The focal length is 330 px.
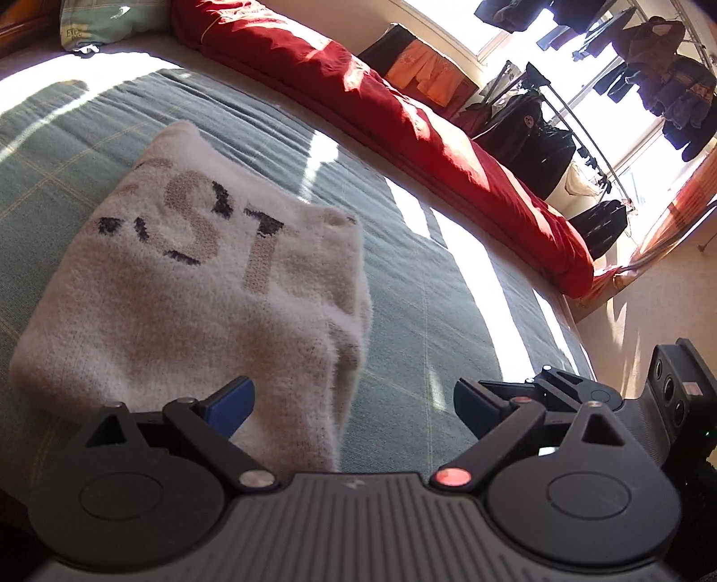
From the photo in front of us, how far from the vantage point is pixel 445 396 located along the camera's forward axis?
1.270 feet

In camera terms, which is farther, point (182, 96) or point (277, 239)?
point (182, 96)

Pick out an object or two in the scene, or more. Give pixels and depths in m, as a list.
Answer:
- rack (585, 131): 1.592 m

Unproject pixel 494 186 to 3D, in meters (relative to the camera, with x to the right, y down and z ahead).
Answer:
(0.424, -0.348, 0.911)

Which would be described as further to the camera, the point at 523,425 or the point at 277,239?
the point at 277,239

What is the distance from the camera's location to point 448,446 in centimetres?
33.8

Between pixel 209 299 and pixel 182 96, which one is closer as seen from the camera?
pixel 209 299

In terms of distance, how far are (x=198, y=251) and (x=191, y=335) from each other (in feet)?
0.210

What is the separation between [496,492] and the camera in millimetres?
54

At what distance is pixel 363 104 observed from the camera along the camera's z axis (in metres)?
0.732

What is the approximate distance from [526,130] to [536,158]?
0.819m

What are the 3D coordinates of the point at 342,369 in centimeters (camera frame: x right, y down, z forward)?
(-0.9, 4.6, 22.6)

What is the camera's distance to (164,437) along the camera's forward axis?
7.8 centimetres

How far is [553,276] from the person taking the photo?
1.107m

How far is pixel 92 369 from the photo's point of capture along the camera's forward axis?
0.124 m

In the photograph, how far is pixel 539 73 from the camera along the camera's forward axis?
1.338 m

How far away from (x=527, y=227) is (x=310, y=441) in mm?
1021

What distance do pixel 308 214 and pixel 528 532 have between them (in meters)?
0.314
